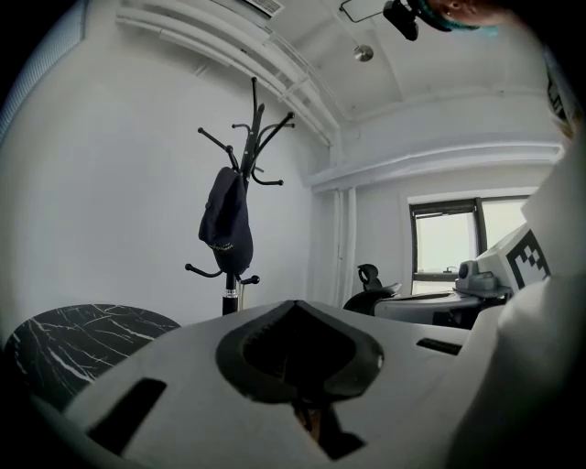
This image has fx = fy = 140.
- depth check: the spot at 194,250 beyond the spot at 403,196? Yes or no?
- no
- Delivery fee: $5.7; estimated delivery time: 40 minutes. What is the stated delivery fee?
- $5.7
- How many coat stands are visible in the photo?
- There is one coat stand visible.
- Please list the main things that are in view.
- Coat stand, hanging dark cap, marbled table, window, ceiling pipes, gripper
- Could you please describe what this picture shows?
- The picture is a wide-angle view of a white-walled room, with a dark item hanging on a black stand, a dark table with white veining, and a window in the background.
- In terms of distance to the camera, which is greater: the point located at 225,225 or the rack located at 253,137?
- The rack is further.
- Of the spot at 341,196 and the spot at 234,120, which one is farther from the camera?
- It would be the spot at 341,196.
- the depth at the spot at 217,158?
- 91.8 cm.
